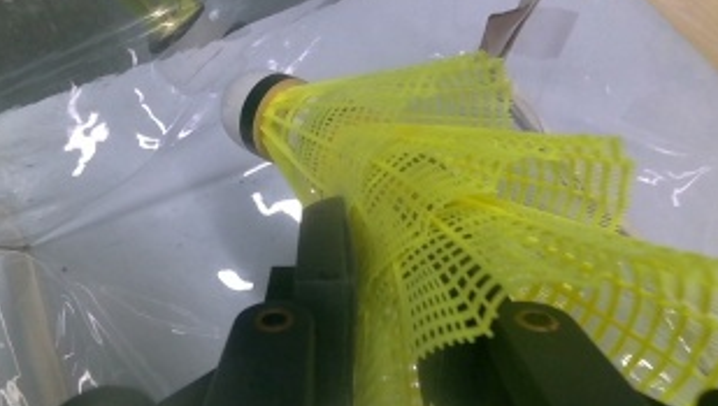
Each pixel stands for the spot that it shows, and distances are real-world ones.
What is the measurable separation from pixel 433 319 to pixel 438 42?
21.8 centimetres

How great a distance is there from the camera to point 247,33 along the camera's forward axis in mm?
266

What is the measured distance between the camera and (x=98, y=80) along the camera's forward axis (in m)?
0.246

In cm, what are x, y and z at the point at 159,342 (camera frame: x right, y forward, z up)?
(-8.0, 19.6, -5.6)

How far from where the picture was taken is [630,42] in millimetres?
287

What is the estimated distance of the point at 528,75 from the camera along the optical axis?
0.269 metres

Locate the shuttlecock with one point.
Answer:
(489, 219)

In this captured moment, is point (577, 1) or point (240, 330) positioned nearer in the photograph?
point (240, 330)

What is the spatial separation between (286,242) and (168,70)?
11.2 centimetres

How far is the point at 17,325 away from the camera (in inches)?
7.55

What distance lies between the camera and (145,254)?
21.1 centimetres

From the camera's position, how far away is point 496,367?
76 millimetres

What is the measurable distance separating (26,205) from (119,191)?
41 mm

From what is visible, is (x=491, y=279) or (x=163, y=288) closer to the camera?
(x=491, y=279)

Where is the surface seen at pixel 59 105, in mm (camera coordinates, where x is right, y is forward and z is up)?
(-147, 238, 48)

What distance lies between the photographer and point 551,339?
74 mm

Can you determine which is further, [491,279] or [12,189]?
[12,189]

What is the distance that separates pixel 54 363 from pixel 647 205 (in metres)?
0.265
